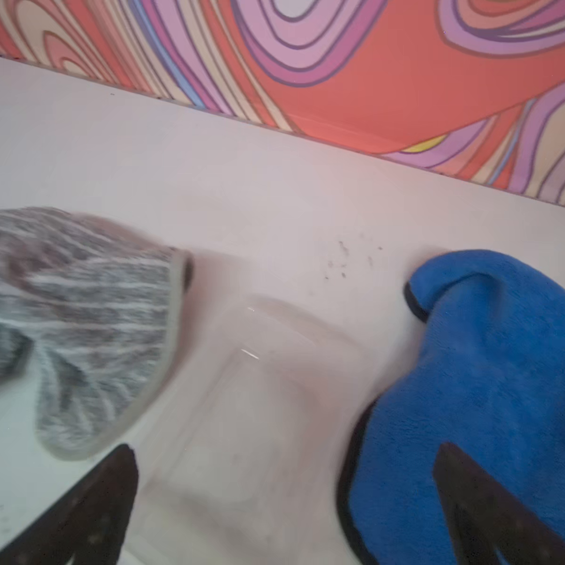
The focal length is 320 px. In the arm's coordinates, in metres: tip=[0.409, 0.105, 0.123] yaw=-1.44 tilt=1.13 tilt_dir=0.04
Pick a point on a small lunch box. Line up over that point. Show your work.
Small lunch box: at (261, 392)
Going straight down, the gripper lands at: (246, 501)
Gap right in the image: about 0.006 m
Gap up in the image: about 0.058 m
Image right, in the arm's axes = (cos(yaw), sin(yaw)) = (cos(-1.44), sin(-1.44)) = (0.130, -0.991)
Image up, in the arm's axes = (-sin(yaw), cos(yaw)) = (0.991, 0.130)
Move = gap right * image right + gap up * image up = 0.006 * (0.130, -0.991) + 0.058 * (0.991, 0.130) = (0.058, 0.002) m
New position = tip + move = (0.409, 0.105) + (0.058, 0.002) = (0.467, 0.107) m
Length of the move = sqrt(0.058^2 + 0.002^2) = 0.058 m
Lined up to begin with (within 0.02 m)? 0.058 >= 0.02, so no
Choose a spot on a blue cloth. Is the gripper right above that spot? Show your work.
Blue cloth: at (531, 366)
Going straight down, the gripper lands at: (246, 501)
Gap right in the image: about 0.182 m
Gap up in the image: about 0.072 m
Image right, in the arm's axes = (cos(yaw), sin(yaw)) = (cos(-1.44), sin(-1.44)) = (0.130, -0.991)
Image up, in the arm's axes = (-sin(yaw), cos(yaw)) = (0.991, 0.130)
Move = gap right * image right + gap up * image up = 0.182 * (0.130, -0.991) + 0.072 * (0.991, 0.130) = (0.095, -0.171) m
New position = tip + move = (0.409, 0.105) + (0.095, -0.171) = (0.504, -0.066) m
Length of the move = sqrt(0.095^2 + (-0.171)^2) = 0.196 m
Lined up (within 0.02 m)? 0.196 >= 0.02, so no
